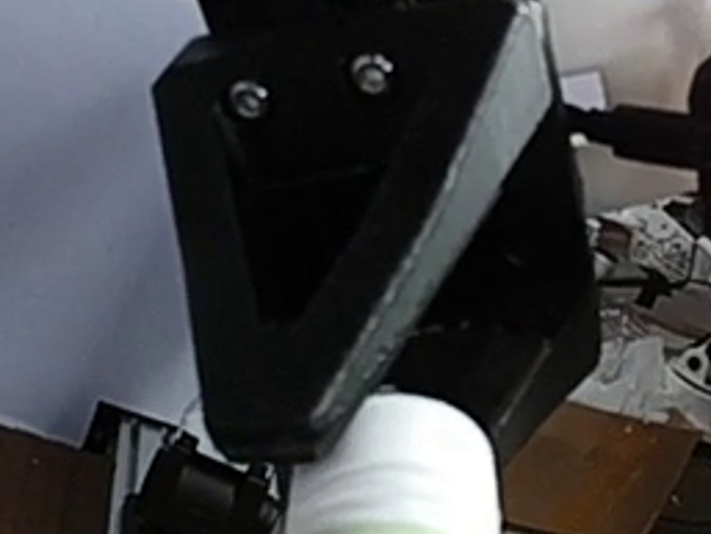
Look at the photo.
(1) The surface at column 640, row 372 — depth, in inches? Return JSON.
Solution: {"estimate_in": 35.1}
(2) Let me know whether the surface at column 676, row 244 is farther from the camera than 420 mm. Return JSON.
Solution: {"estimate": true}
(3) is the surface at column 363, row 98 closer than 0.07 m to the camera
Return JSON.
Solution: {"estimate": false}
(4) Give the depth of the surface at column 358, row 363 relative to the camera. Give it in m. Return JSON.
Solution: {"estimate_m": 0.111}
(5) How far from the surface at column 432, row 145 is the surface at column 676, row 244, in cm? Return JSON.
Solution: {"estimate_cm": 73.0}
